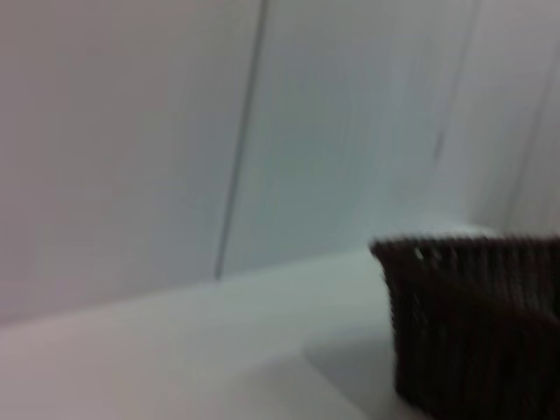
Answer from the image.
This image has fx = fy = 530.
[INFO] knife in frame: false
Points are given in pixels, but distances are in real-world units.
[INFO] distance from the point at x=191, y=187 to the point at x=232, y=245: 90mm
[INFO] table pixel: x=175, y=350
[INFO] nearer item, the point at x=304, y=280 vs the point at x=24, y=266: the point at x=24, y=266
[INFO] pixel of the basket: x=472, y=324
